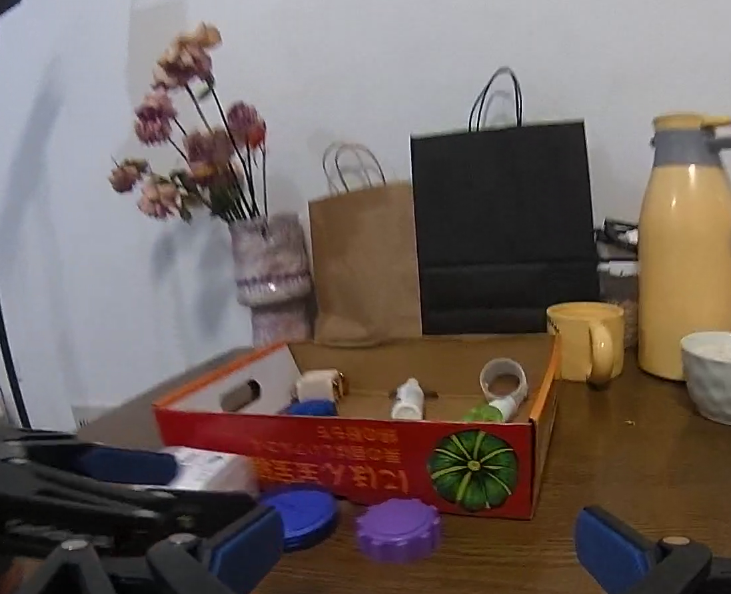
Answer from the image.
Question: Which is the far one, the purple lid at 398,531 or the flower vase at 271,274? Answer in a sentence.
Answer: Seen from the camera, of the purple lid at 398,531 and the flower vase at 271,274 the further one is the flower vase.

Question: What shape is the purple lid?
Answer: Round with a scalloped edge

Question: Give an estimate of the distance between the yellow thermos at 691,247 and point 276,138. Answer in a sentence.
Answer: The yellow thermos at 691,247 and point 276,138 sit about 724 mm from each other.

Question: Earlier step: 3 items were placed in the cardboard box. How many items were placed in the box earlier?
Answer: Earlier, 3 items were placed in the box.

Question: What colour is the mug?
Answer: Yellow

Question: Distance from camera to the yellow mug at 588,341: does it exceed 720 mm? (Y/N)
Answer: N.

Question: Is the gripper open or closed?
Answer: The gripper is open.

